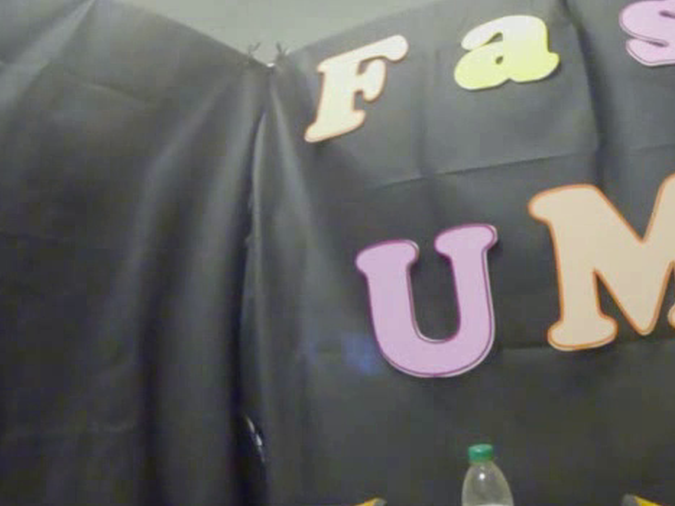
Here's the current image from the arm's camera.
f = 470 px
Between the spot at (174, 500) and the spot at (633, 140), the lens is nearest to the spot at (633, 140).
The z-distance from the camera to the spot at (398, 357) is 938mm.
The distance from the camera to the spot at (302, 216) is 1173mm.
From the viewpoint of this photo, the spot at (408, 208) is 1000mm away.
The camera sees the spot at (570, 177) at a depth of 801mm.
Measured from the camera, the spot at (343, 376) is 1000mm away.
